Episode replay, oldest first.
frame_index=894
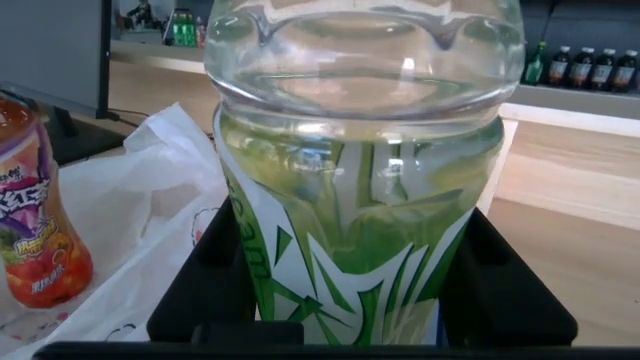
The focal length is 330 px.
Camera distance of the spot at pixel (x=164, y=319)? approx. 2.6 inches
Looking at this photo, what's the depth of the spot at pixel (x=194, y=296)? approx. 2.8 inches
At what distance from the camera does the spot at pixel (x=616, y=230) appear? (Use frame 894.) approx. 17.6 inches
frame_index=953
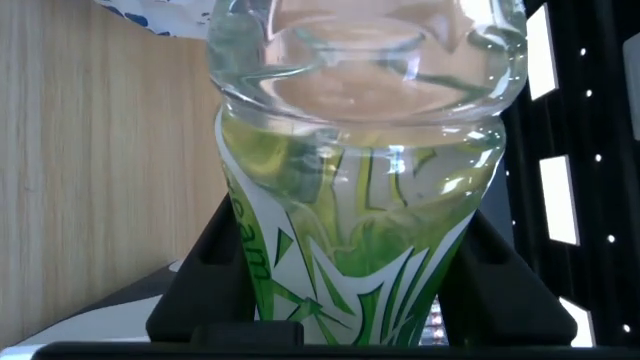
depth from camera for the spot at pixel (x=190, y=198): approx. 9.9 inches
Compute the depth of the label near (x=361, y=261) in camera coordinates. approx. 2.9 inches
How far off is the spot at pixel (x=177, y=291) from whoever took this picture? approx. 2.8 inches
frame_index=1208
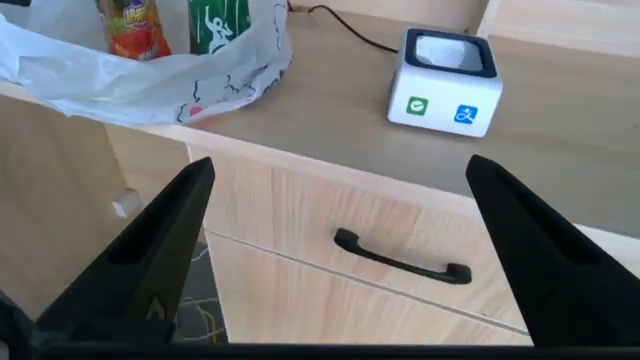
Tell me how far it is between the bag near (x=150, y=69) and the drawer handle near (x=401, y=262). approx. 10.2 inches
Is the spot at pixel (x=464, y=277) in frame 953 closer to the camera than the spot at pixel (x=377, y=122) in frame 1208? yep
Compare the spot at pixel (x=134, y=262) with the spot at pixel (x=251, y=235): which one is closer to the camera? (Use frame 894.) the spot at pixel (x=251, y=235)
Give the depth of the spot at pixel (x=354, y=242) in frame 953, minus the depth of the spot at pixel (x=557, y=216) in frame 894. -15.7 inches
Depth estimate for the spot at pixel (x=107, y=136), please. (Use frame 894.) approx. 26.7 inches
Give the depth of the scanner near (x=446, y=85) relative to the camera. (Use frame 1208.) approx. 11.8 inches
